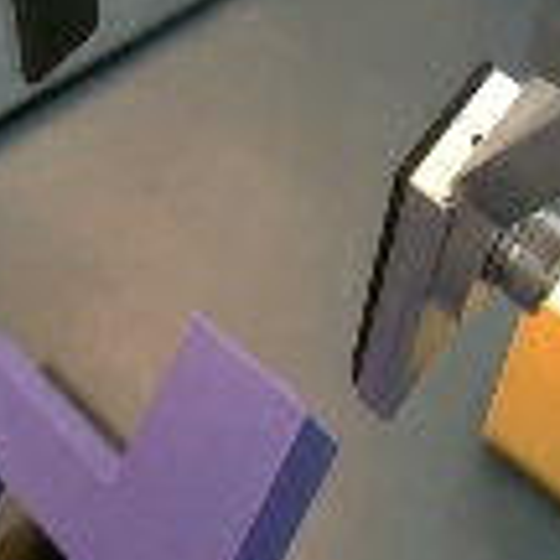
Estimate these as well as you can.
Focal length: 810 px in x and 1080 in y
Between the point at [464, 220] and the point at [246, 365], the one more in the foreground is the point at [464, 220].
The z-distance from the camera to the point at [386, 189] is 377 mm.
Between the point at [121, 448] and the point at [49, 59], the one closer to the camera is the point at [49, 59].
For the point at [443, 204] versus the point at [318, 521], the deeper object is the point at [318, 521].
